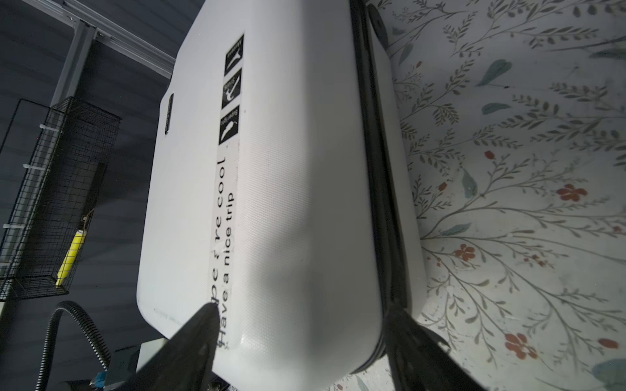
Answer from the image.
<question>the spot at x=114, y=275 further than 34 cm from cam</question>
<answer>yes</answer>
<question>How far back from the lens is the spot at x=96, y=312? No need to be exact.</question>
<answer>About 58 cm.</answer>
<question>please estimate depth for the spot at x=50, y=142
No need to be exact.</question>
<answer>Its depth is about 51 cm.</answer>
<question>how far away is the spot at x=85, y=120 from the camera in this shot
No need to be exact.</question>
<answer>55 cm, roughly.</answer>
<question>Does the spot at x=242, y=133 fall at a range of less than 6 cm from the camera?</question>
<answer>no</answer>
